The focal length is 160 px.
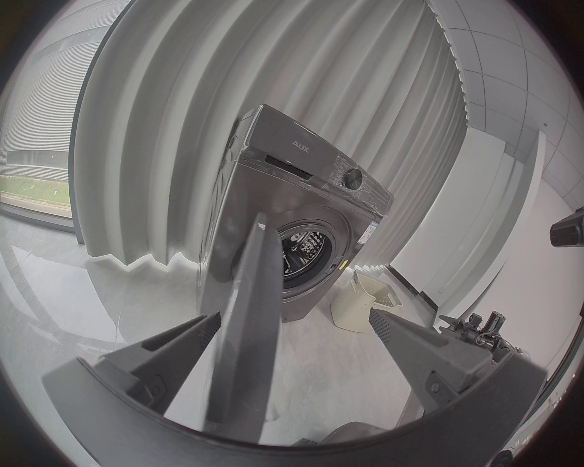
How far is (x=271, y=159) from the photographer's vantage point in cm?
30.4

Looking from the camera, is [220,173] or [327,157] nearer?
[327,157]

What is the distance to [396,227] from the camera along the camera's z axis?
5.505ft

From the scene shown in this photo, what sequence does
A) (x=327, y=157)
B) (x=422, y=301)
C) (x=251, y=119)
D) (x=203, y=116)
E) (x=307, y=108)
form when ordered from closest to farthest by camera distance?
(x=251, y=119)
(x=327, y=157)
(x=203, y=116)
(x=307, y=108)
(x=422, y=301)

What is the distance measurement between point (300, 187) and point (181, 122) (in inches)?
20.34

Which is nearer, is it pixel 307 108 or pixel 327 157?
pixel 327 157

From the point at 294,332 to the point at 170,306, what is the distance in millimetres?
656

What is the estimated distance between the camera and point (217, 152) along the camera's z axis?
0.577 m

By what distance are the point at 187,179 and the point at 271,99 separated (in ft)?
1.666

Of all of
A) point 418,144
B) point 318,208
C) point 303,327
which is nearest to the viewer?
point 318,208

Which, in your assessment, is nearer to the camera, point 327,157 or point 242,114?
point 327,157

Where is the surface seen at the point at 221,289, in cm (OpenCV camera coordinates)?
(-22.5, 18.1, 46.7)

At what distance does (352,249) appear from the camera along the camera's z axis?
2.076 ft

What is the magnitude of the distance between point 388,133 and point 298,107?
0.735 meters

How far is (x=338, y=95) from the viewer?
625 mm

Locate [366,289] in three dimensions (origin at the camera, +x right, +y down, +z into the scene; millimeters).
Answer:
(564, 426, 1087)

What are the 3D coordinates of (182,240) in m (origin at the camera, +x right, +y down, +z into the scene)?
(-0.610, 0.041, 0.774)

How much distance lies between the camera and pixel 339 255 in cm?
63.0

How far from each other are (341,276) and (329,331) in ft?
2.414

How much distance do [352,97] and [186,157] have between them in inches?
35.02

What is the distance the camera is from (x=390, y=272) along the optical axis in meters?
2.412

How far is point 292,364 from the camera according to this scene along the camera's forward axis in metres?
0.624

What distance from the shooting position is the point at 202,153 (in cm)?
57.7
